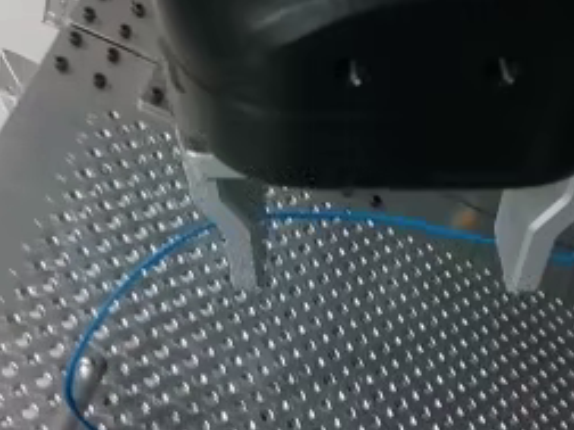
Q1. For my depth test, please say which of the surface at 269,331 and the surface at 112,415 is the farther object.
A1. The surface at 269,331

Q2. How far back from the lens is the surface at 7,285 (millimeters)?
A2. Approximately 445 mm

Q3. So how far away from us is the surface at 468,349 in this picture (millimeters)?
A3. Approximately 554 mm

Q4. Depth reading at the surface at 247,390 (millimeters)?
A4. Approximately 467 mm

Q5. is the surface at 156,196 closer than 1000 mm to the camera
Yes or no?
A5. Yes

